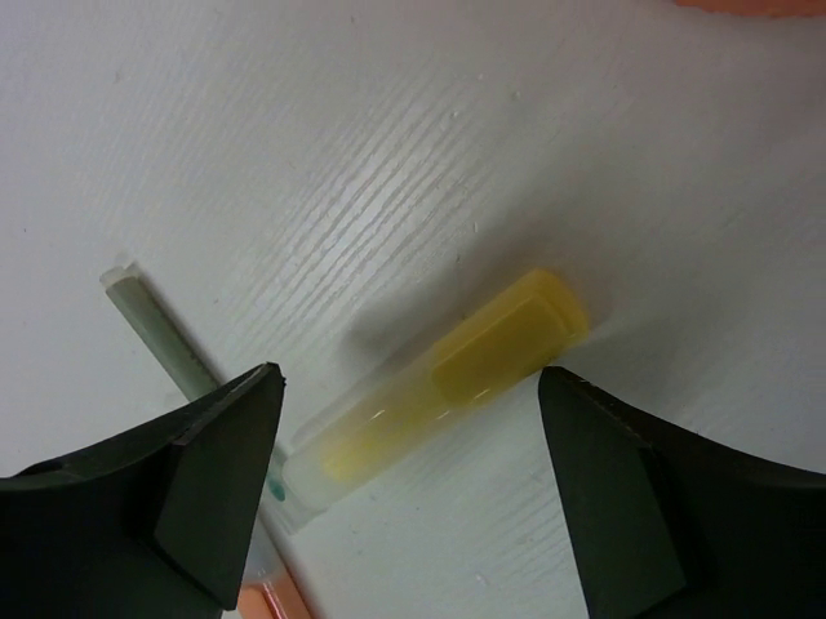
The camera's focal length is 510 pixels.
open gripper how much for the yellow highlighter at <525, 328>? Answer in cm.
Answer: The true width of the yellow highlighter at <525, 328> is 2.2 centimeters.
How far into the scene is the yellow highlighter at <525, 328>, counting from the camera? Answer in cm.
Answer: From the viewpoint of this photo, the yellow highlighter at <525, 328> is 14.0 centimeters away.
